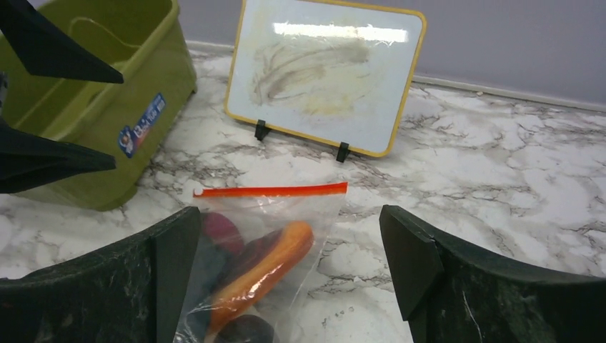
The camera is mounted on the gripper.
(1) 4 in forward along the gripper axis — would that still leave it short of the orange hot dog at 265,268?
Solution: No.
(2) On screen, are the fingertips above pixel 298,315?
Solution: Yes.
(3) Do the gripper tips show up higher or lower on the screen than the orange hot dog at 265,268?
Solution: Higher.
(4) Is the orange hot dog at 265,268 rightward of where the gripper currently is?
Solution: No.
